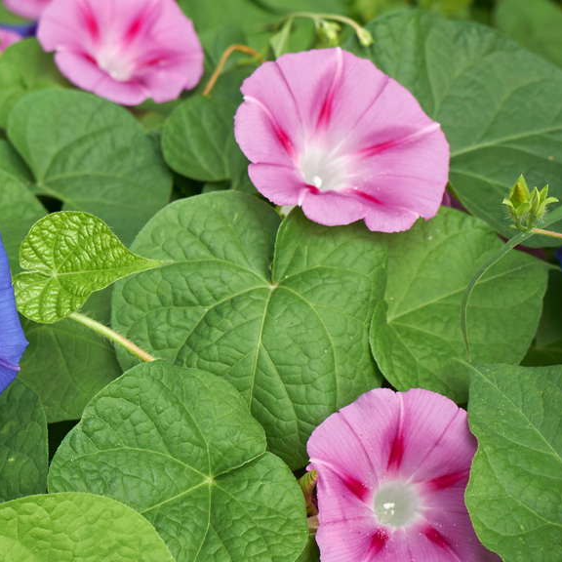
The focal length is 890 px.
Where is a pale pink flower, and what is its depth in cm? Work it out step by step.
Position in the image: (341, 141)
Opposite edges: (242, 89), (440, 195)
Size in the image = √((440 − 242)² + (195 − 89)²) = 225 px
Real size ≈ 6.3 cm
Distance = focal length × real size ÷ size in the image = 890 × 6.3 ÷ 225 = 24.9 cm
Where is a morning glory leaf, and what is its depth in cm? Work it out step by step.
Position in the image: (259, 307)
Opposite edges: (139, 235), (381, 379)
Size in the image = √((381 − 139)² + (379 − 235)²) = 282 px
Real size ≈ 7.4 cm
Distance = focal length × real size ÷ size in the image = 890 × 7.4 ÷ 282 = 23.4 cm
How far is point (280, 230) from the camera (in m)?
0.239
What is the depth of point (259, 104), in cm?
24.3
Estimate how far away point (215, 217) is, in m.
0.244
